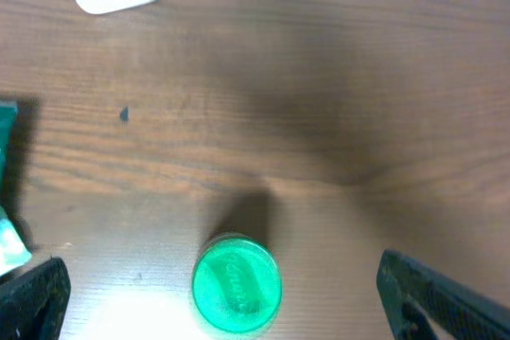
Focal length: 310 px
For alignment with the green cap, how should the TCP move sideways and vertically in the tool frame?
1: 1.3 centimeters right, then 7.9 centimeters down 2: 1.3 centimeters right, then 7.9 centimeters up

1

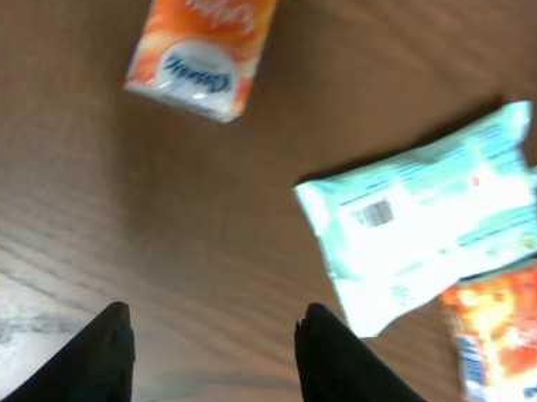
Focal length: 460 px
For alignment with the orange tissue pack at (194,67), how should the TCP move sideways and vertically in the tool frame?
1: 0.7 centimeters left, then 2.4 centimeters down 2: 0.7 centimeters left, then 2.4 centimeters up

2

